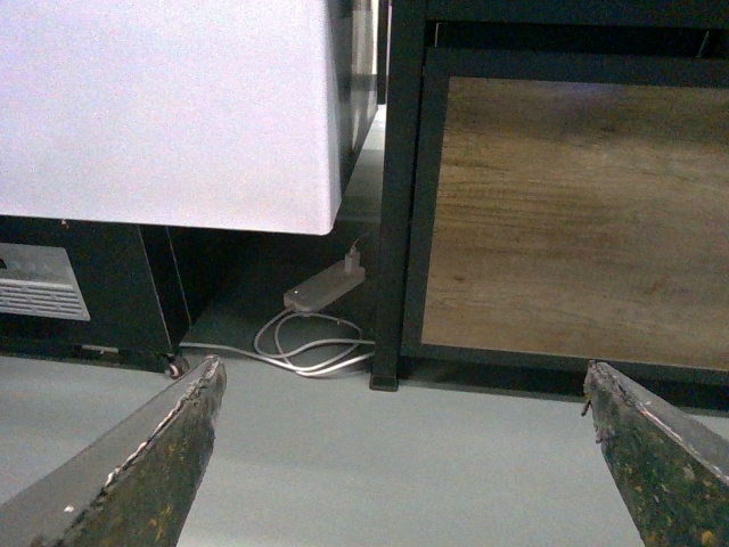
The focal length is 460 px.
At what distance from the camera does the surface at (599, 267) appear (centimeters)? 63.3 cm
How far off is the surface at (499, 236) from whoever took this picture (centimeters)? 63.0 cm
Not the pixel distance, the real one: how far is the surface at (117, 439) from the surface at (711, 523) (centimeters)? 9.2 cm
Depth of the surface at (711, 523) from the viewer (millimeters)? 68 mm
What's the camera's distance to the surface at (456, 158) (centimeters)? 58.2 cm
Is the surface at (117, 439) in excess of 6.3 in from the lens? no
